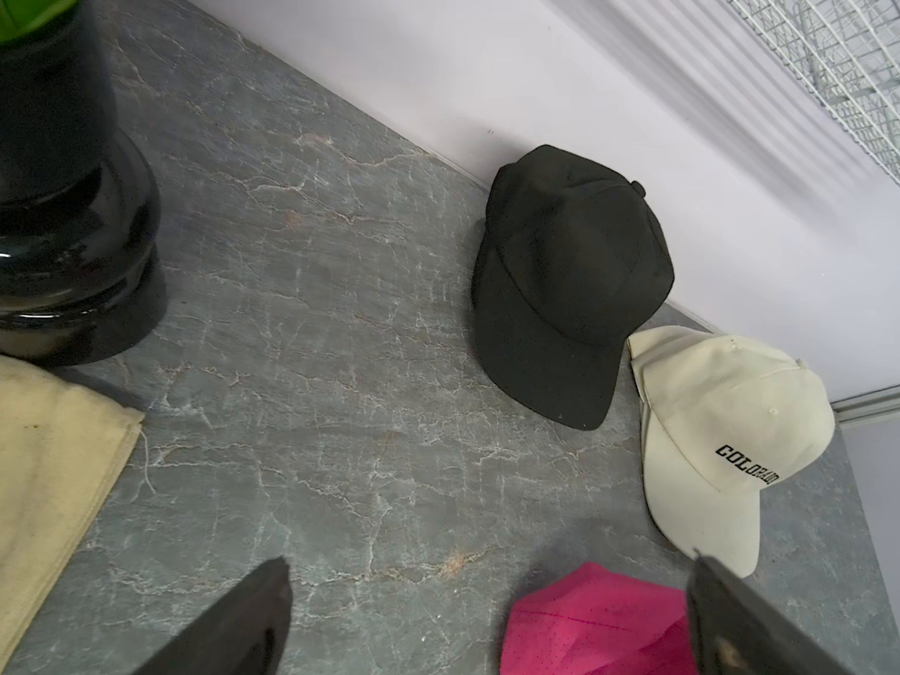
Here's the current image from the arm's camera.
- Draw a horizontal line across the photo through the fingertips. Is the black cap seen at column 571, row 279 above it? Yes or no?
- Yes.
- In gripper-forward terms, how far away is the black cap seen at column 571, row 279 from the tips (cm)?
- The black cap seen at column 571, row 279: 26.8 cm.
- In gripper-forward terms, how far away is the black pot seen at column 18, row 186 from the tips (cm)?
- The black pot seen at column 18, row 186: 8.3 cm.
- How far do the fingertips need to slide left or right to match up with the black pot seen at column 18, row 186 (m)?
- Approximately 0.156 m to the left.
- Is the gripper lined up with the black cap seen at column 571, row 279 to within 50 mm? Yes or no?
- no
